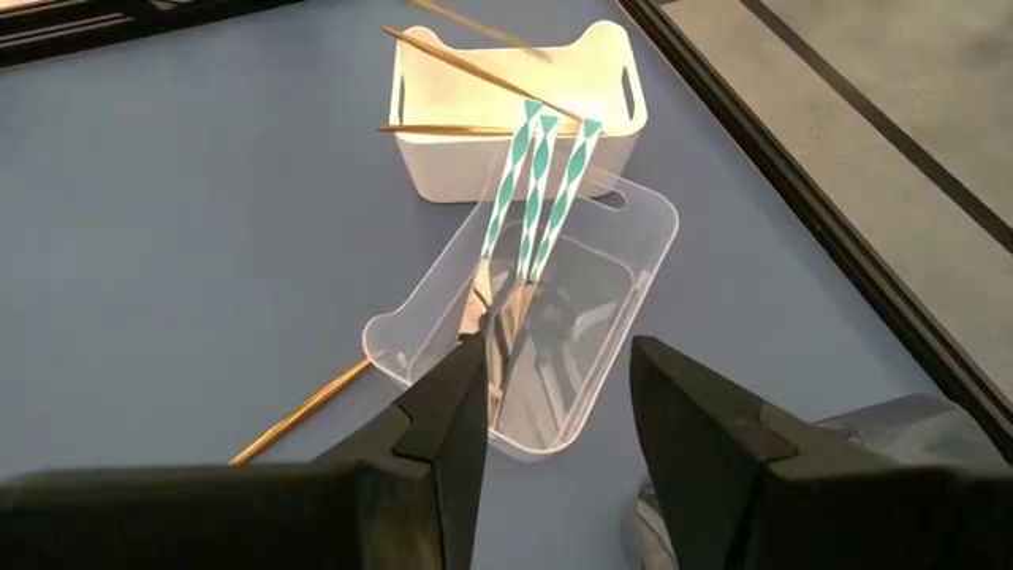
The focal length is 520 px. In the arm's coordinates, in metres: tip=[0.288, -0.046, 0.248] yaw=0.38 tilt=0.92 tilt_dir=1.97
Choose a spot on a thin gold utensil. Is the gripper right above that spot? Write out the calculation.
Thin gold utensil: pixel (445, 56)
Going straight down, the gripper lands at: (532, 525)
Offset right in the image ≈ -0.069 m
Offset up in the image ≈ 0.359 m
Image right, in the arm's axes = (cos(yaw), sin(yaw)) = (cos(0.38), sin(0.38)) = (0.929, 0.371)
Image up, in the arm's axes = (-sin(yaw), cos(yaw)) = (-0.371, 0.929)
Move = offset right · image right + offset up · image up = -0.069 · (0.929, 0.371) + 0.359 · (-0.371, 0.929) = (-0.197, 0.308) m
Target = tip + move = (0.288, -0.046) + (-0.197, 0.308) = (0.091, 0.262) m
Distance to move = √((-0.197)² + 0.308²) = 0.366 m
Lined up (within 0.02 m)? 0.366 ≥ 0.02, so no
